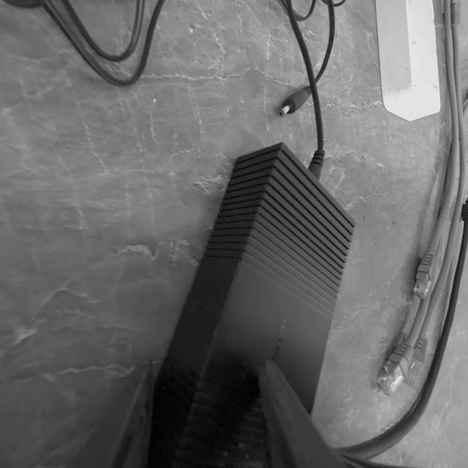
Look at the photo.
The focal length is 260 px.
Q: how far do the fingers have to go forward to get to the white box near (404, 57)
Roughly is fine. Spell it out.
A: one hundred eighty-eight millimetres
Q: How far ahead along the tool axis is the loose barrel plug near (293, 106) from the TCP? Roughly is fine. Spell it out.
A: one hundred five millimetres
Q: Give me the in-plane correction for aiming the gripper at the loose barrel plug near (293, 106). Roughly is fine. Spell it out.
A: right by fifty-seven millimetres, up by seventy-nine millimetres
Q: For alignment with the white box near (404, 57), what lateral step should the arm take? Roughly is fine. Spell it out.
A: right by one hundred seventy millimetres
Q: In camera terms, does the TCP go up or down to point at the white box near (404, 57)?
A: up
